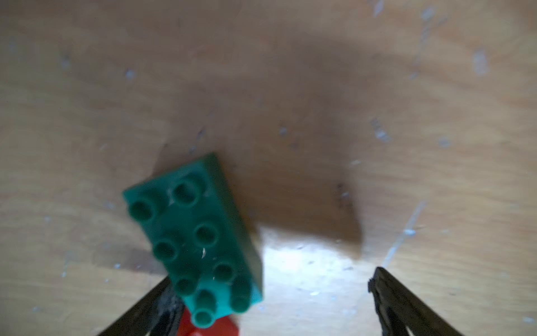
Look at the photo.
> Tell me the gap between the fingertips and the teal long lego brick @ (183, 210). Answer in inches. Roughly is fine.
2 inches.
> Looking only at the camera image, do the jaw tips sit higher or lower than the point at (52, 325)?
Higher.
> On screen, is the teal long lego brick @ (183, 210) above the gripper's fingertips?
Yes.
